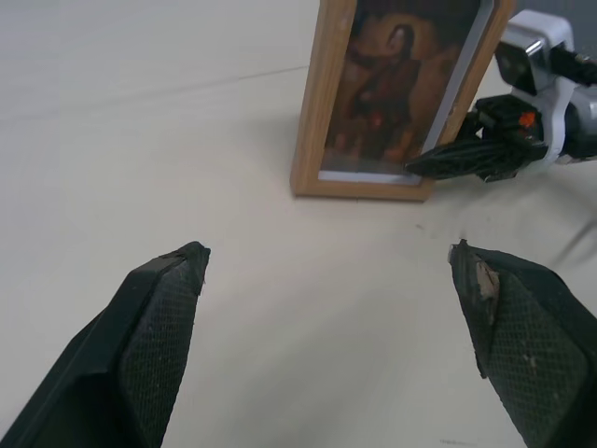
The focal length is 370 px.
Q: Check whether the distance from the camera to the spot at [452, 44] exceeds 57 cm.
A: No
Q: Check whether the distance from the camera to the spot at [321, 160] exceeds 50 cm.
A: No
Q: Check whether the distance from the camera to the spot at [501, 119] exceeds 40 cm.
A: No
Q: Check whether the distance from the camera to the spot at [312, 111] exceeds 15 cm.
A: Yes
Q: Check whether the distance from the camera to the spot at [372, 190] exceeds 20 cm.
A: Yes
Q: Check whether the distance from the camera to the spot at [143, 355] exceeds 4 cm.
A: Yes
